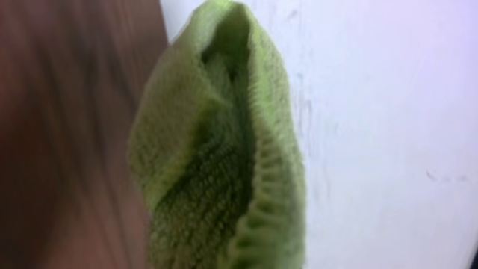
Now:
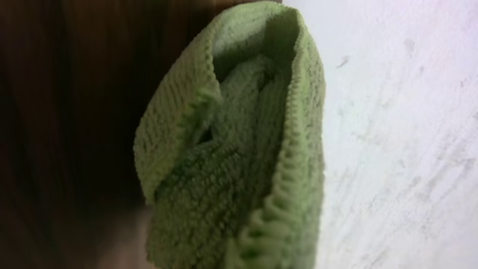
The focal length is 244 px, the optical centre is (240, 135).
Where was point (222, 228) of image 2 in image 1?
on the gripper
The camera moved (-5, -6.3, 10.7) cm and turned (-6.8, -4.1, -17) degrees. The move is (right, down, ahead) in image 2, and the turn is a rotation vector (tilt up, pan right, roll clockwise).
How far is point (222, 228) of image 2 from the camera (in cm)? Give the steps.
Match in image 1: it moves with the camera, so can't triangulate
Estimated depth: about 5.8 cm
